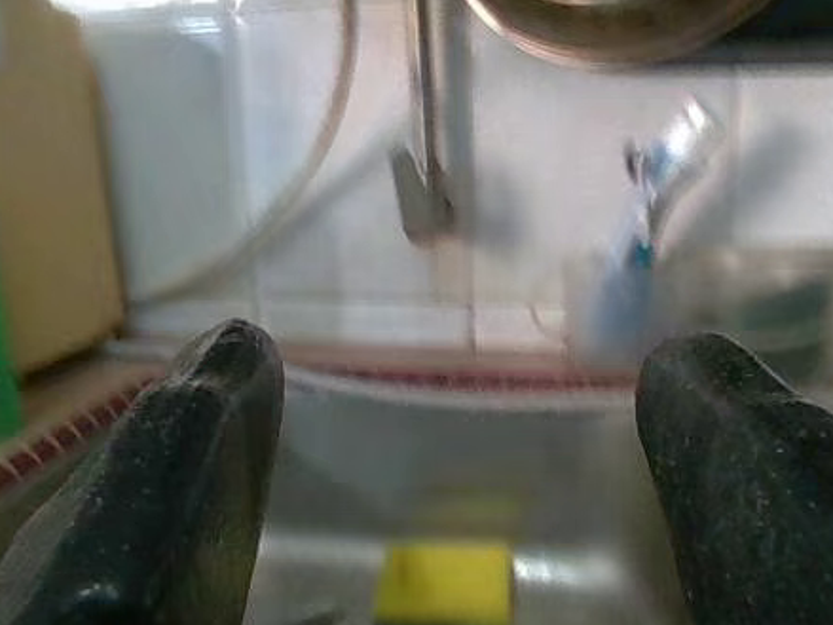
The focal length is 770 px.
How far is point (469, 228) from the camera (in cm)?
61.2
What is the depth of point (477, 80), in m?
0.581
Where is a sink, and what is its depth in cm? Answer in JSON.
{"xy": [355, 606], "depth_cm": 56.2}
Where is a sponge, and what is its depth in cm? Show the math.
Location: (441, 587)
Edges: (377, 580), (513, 594)
Apparent size = sqrt((513 - 377)**2 + (594 - 580)**2) = 137 px
True size ~ 9.8 cm
Distance = focal length * true size / apparent size = 770 * 9.8 / 137 = 55.1 cm
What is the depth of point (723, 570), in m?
0.076
